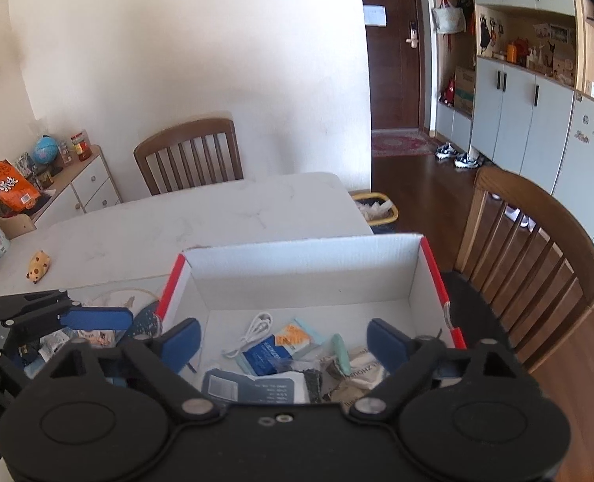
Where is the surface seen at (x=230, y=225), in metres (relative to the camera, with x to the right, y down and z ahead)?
(-0.125, -0.029, 0.540)

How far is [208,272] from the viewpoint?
0.338 metres

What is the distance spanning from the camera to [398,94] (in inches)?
104.43

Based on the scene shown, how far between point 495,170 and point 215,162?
1099 millimetres

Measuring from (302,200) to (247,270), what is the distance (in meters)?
0.279

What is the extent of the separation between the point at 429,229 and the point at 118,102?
1.821 metres

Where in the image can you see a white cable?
(252, 332)

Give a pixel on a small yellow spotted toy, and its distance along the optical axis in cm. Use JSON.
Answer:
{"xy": [37, 265], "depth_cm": 47.1}

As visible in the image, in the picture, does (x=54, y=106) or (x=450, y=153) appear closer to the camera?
(x=54, y=106)

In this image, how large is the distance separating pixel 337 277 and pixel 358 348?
0.088 metres

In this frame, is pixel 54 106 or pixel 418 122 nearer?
pixel 54 106

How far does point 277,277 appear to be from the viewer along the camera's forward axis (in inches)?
13.48

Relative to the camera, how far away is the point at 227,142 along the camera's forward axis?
1174mm

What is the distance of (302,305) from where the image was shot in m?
0.371

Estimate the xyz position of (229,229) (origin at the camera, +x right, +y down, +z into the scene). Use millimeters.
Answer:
(-125, -23, 531)

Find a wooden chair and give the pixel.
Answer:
(528, 237)

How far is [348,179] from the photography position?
1.421 metres

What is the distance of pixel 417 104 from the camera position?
2726mm

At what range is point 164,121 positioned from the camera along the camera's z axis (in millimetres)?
1138

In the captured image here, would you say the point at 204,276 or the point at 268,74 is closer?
the point at 204,276
